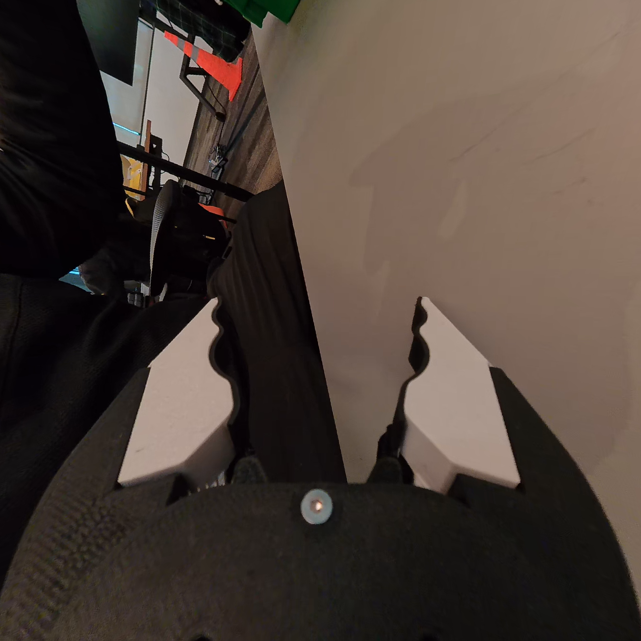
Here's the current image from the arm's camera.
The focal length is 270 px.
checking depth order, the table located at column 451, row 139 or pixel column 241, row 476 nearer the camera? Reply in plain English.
Looking at the table located at column 451, row 139 and pixel column 241, row 476, the camera sits closer to pixel column 241, row 476.

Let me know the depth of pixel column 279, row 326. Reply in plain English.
In this image, the depth of pixel column 279, row 326 is roughly 29.1 centimetres.

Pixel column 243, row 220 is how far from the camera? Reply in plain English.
The depth of pixel column 243, row 220 is 40.5 centimetres.

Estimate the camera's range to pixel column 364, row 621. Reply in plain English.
The depth of pixel column 364, row 621 is 3.8 centimetres.

